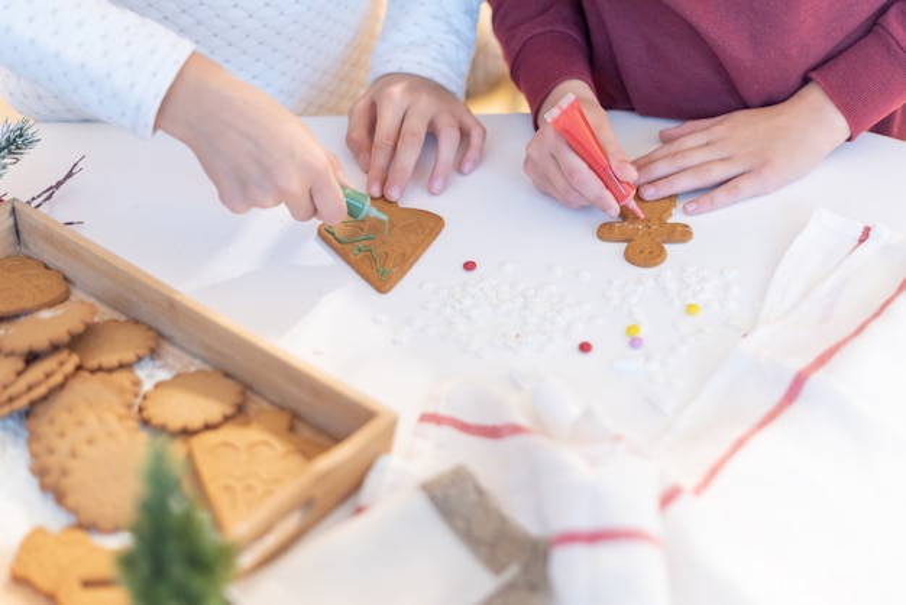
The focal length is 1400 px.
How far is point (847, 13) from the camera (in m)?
0.981
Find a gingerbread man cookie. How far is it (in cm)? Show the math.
Position in the image: (646, 232)
Opposite edges: (598, 238), (686, 225)
Apparent span = √((686 - 598)² + (238 - 225)²) = 89 px
Actual span ≈ 5.8 cm
Distance from the camera = focal length × actual span / apparent span = 1400 × 5.8 / 89 = 91.2 cm
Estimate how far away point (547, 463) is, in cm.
71.1
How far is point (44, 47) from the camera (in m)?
0.845
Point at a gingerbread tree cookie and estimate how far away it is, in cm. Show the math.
Position in the image: (384, 242)
Opposite edges: (336, 252), (442, 227)
Apparent span = √((442 - 336)² + (252 - 227)²) = 109 px
Actual span ≈ 7.0 cm
Distance from the camera = focal length × actual span / apparent span = 1400 × 7.0 / 109 = 89.9 cm
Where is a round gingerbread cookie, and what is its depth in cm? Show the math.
Position in the image: (78, 421)
Opposite edges: (31, 466), (125, 382)
Apparent span = √((125 - 31)² + (466 - 382)²) = 126 px
Actual span ≈ 6.9 cm
Distance from the camera = focal length × actual span / apparent span = 1400 × 6.9 / 126 = 76.7 cm
